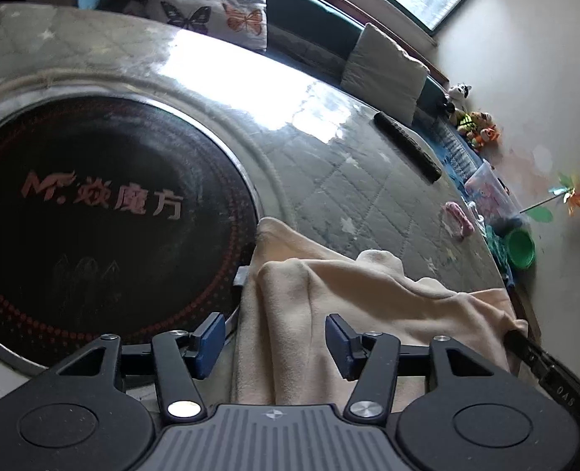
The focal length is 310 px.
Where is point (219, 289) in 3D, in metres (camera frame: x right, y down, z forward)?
(-0.043, 0.034, 0.189)

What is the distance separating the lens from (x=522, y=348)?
222mm

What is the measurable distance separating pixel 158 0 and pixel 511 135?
2.285m

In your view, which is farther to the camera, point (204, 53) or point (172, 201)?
point (204, 53)

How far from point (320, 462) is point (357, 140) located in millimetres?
438

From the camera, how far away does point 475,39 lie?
1980 mm

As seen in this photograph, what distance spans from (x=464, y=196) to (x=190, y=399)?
6.533 ft

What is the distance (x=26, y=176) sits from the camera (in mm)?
150

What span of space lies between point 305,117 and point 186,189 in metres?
0.225

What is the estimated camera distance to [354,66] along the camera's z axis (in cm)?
168.1

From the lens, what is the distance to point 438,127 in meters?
2.088

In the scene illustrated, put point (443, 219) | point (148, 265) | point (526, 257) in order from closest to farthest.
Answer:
point (148, 265) → point (443, 219) → point (526, 257)

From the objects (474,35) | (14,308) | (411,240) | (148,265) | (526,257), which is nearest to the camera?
(14,308)

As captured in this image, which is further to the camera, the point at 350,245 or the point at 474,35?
the point at 474,35

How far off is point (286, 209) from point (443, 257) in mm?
242

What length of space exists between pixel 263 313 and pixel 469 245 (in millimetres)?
430

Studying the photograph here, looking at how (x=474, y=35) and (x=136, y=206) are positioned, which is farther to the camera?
(x=474, y=35)

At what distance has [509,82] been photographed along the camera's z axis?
5.683 feet

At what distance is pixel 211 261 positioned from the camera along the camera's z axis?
19.8 centimetres

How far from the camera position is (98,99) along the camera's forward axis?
0.720ft

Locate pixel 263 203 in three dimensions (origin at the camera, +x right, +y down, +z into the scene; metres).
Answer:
(-0.021, -0.026, 0.252)

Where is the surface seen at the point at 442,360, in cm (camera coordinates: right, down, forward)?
(4.3, 3.5, 7.6)

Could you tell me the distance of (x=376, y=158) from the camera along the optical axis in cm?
43.1
